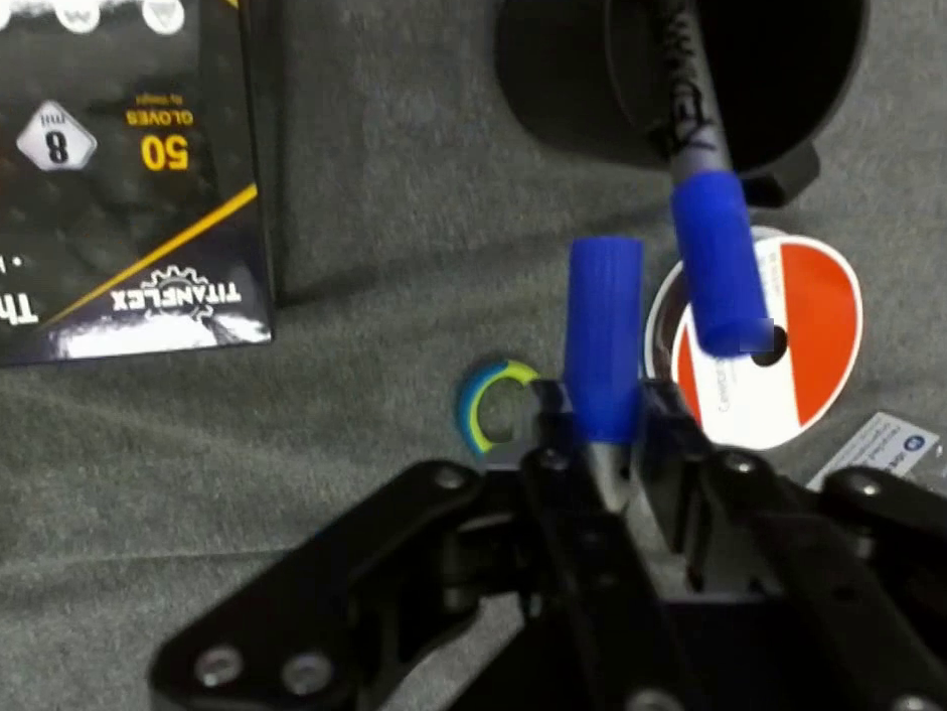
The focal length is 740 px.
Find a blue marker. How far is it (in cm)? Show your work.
Pixel: (711, 210)
Edges: (672, 177), (731, 164)
Apparent size = sqrt((731 - 672)^2 + (177 - 164)^2) = 60 px
Actual size ≈ 1.5 cm
Depth = focal length * actual size / apparent size = 740 * 1.5 / 60 = 18.5 cm
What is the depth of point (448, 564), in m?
0.117
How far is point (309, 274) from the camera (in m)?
0.288
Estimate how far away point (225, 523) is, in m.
0.311
